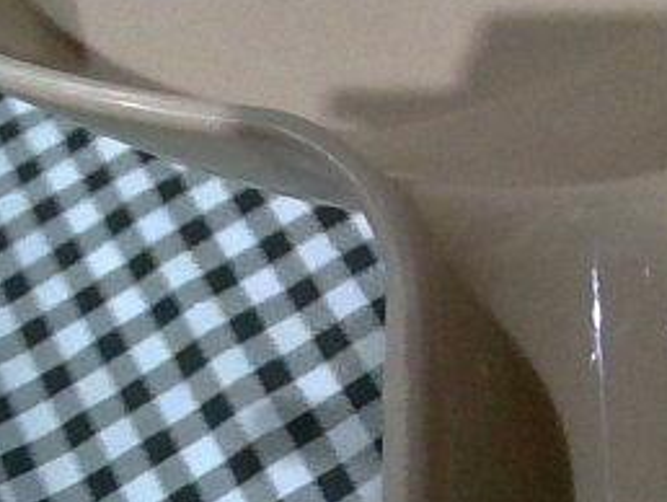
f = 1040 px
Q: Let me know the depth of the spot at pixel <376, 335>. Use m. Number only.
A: 0.319
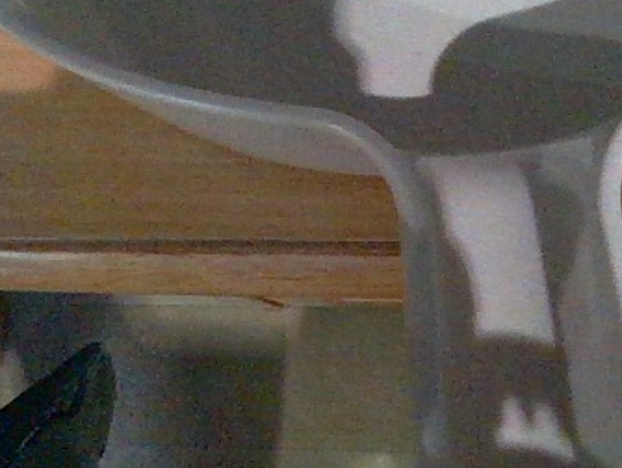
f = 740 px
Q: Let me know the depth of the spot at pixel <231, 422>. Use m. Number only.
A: 0.682
